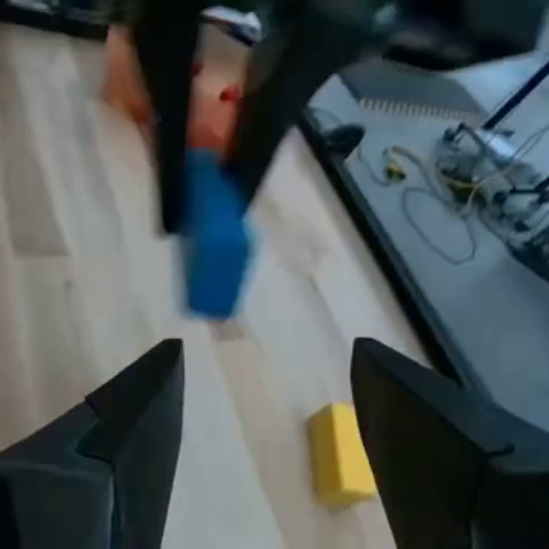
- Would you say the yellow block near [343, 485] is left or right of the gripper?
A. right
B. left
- A
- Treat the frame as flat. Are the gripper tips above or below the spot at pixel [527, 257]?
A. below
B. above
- A
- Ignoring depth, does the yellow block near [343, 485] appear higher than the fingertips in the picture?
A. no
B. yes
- A
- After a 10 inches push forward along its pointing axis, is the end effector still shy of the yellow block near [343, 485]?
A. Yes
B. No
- B
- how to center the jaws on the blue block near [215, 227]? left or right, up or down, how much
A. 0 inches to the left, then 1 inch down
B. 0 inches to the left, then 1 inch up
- B
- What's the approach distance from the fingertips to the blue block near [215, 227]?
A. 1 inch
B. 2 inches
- A
